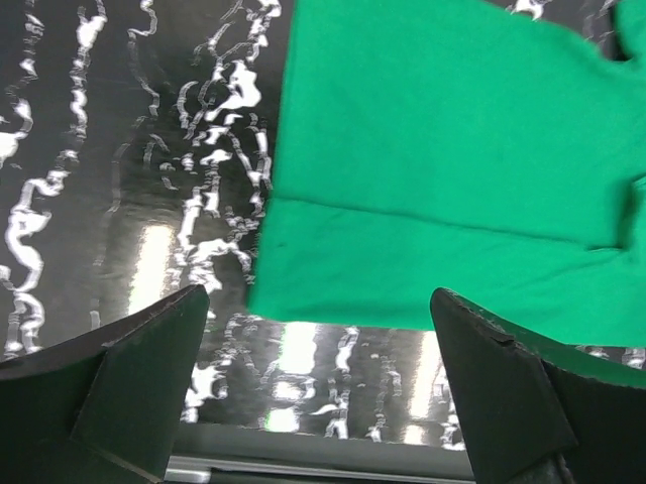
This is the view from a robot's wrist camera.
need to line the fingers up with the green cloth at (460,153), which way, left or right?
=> Right.
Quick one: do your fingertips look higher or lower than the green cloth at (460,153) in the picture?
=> Lower.
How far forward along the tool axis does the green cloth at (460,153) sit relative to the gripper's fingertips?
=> Roughly 236mm.
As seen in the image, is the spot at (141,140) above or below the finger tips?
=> Above.
